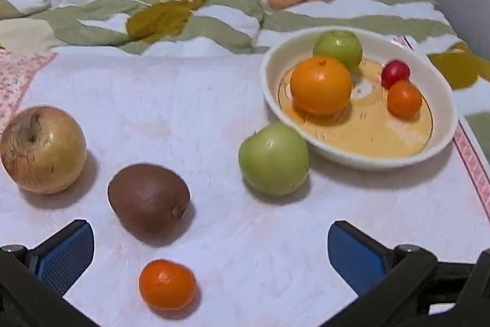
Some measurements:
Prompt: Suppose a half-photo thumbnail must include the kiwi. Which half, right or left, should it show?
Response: left

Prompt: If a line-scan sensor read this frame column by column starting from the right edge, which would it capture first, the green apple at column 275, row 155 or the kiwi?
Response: the green apple

